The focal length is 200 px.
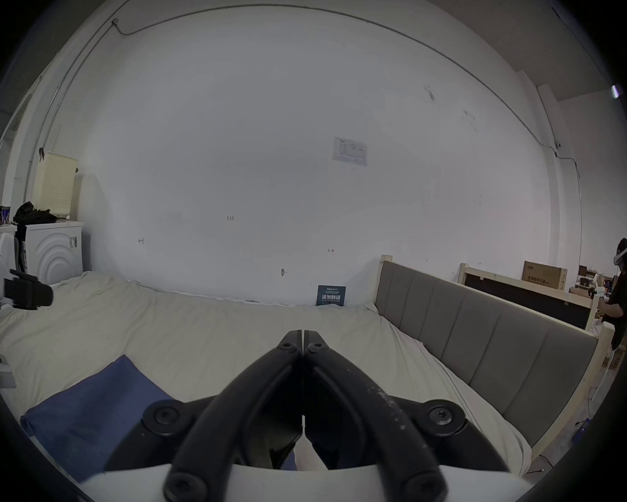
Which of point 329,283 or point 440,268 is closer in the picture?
point 329,283

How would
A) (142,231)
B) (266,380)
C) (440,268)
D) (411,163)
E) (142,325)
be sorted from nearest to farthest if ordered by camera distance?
1. (266,380)
2. (142,325)
3. (142,231)
4. (411,163)
5. (440,268)

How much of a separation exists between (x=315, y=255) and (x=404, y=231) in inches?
24.59

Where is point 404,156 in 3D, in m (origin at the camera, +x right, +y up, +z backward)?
(0.641, 0.657, -1.202)

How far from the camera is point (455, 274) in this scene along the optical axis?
138.1 cm

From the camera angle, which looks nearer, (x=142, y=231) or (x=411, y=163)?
(x=142, y=231)

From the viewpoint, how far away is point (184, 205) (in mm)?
1010

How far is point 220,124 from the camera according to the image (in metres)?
0.983

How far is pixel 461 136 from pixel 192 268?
238.8 centimetres

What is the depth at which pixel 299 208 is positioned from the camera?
44.53 inches

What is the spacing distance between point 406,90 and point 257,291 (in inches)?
74.56

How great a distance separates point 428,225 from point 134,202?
80.95 inches

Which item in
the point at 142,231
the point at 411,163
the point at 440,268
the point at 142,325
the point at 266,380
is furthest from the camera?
the point at 440,268

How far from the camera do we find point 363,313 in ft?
3.427

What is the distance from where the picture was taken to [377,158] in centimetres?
117.4

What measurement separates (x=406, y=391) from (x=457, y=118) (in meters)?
2.109

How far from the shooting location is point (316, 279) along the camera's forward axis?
3.913 ft

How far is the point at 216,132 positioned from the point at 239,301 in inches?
40.95

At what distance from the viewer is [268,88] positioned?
99.7 centimetres

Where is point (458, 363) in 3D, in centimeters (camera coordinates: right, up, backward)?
(46.5, -36.0, -45.7)

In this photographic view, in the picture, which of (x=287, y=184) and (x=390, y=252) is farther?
(x=390, y=252)

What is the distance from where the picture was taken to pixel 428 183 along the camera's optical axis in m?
1.253

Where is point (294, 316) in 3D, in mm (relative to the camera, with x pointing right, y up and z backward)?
(-95, -328, -959)
